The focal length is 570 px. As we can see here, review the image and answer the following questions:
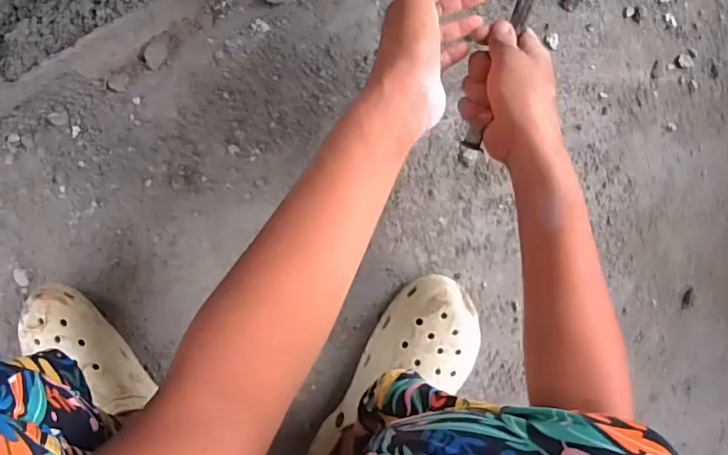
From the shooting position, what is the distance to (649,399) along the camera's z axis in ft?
2.138

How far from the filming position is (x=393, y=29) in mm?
333

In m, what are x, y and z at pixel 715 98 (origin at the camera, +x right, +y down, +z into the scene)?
(0.422, -0.169, 0.577)

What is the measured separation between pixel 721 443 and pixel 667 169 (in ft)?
1.519

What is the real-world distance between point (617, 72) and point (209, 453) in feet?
1.776

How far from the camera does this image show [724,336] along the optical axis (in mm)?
653

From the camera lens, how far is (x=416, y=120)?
0.343m

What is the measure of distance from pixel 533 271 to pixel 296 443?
1.069ft

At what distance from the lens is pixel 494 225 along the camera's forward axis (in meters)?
0.559

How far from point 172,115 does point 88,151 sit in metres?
0.092

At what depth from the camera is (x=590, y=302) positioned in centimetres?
37.7

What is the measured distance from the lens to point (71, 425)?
273 mm

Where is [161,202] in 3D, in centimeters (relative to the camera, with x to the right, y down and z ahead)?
(-19.6, -2.7, 52.3)

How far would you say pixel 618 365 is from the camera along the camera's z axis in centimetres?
37.7

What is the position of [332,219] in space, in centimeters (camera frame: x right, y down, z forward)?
(-1.8, -0.4, 32.7)

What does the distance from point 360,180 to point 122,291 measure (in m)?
0.318

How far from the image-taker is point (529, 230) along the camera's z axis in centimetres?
40.2
